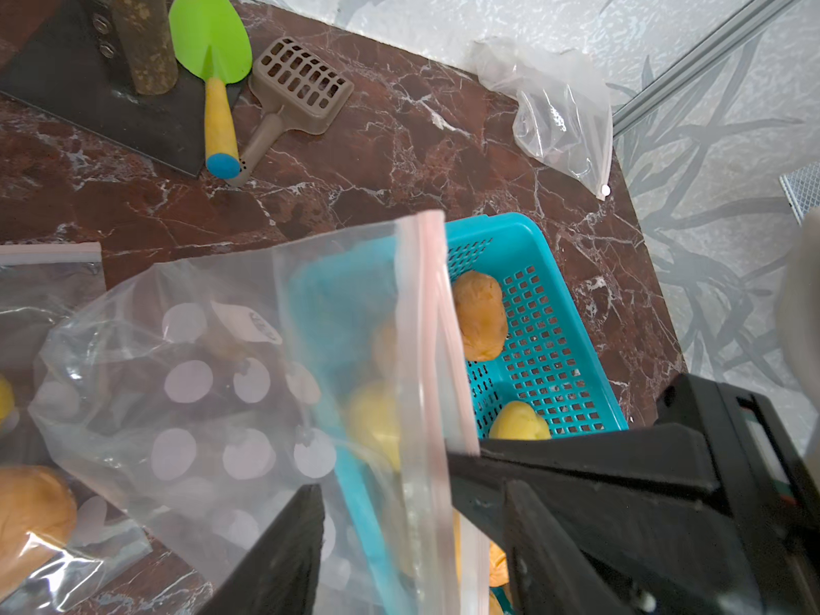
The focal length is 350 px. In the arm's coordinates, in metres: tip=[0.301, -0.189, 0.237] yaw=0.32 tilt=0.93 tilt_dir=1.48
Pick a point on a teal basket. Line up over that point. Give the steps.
Teal basket: at (547, 370)
Going straight down, the gripper lands at: (284, 462)
Error right in the image ≈ 0.245 m
Error up in the image ≈ 0.081 m
Image right, in the arm's axes = (cos(yaw), sin(yaw)) = (cos(0.32), sin(0.32)) = (0.949, 0.315)
Image up, in the arm's axes = (-sin(yaw), cos(yaw)) = (-0.315, 0.949)
Move = error right × image right + error up × image up = 0.245 × (0.949, 0.315) + 0.081 × (-0.315, 0.949) = (0.207, 0.154) m
New position = tip + move = (0.301, -0.189) + (0.207, 0.154) = (0.508, -0.035) m
Distance to move = √(0.207² + 0.154²) = 0.258 m
Lined up already (within 0.02 m)? 0.258 ≥ 0.02, so no
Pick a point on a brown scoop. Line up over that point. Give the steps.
Brown scoop: at (301, 93)
Going straight down, the gripper lands at: (284, 462)
Error right in the image ≈ -0.028 m (measured in the arm's xy plane; from this camera angle, the point appears right of the landing spot)
Error up in the image ≈ 0.338 m
Image right, in the arm's axes = (cos(yaw), sin(yaw)) = (cos(0.32), sin(0.32)) = (0.949, 0.315)
Image up, in the arm's axes = (-sin(yaw), cos(yaw)) = (-0.315, 0.949)
Move = error right × image right + error up × image up = -0.028 × (0.949, 0.315) + 0.338 × (-0.315, 0.949) = (-0.133, 0.312) m
New position = tip + move = (0.301, -0.189) + (-0.133, 0.312) = (0.168, 0.123) m
Distance to move = √((-0.133)² + 0.312²) = 0.339 m
Lined up already (within 0.02 m)? 0.339 ≥ 0.02, so no
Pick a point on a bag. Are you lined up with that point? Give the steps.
Bag: at (34, 541)
Going straight down, the gripper lands at: (284, 462)
Error right in the image ≈ -0.128 m
Error up in the image ≈ -0.029 m
Image right, in the arm's axes = (cos(yaw), sin(yaw)) = (cos(0.32), sin(0.32)) = (0.949, 0.315)
Image up, in the arm's axes = (-sin(yaw), cos(yaw)) = (-0.315, 0.949)
Move = error right × image right + error up × image up = -0.128 × (0.949, 0.315) + (-0.029) × (-0.315, 0.949) = (-0.112, -0.068) m
New position = tip + move = (0.301, -0.189) + (-0.112, -0.068) = (0.189, -0.257) m
Distance to move = √((-0.112)² + (-0.068)²) = 0.131 m
Lined up (within 0.02 m)? 0.131 ≥ 0.02, so no
